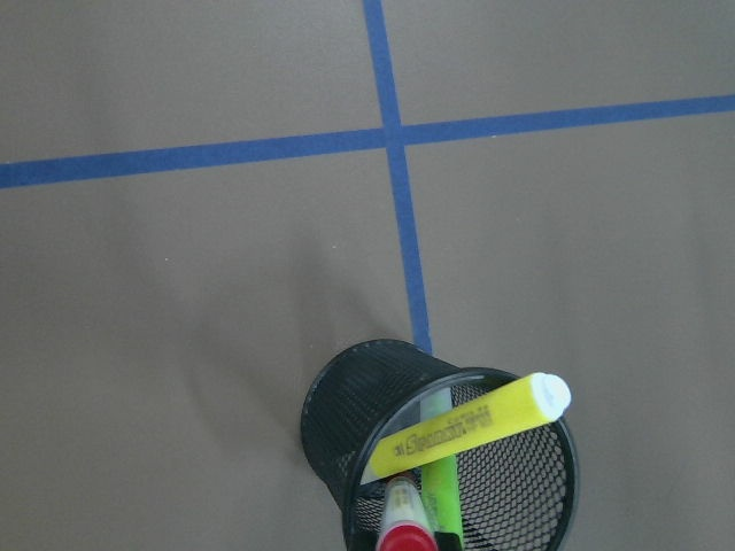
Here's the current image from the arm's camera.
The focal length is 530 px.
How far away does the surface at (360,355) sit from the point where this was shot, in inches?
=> 10.3in
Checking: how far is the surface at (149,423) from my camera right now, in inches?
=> 9.6in
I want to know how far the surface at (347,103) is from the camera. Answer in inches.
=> 10.4in
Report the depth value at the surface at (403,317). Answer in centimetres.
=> 27.9cm
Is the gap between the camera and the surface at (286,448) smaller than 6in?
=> no
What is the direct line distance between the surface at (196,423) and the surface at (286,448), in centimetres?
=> 4.5cm
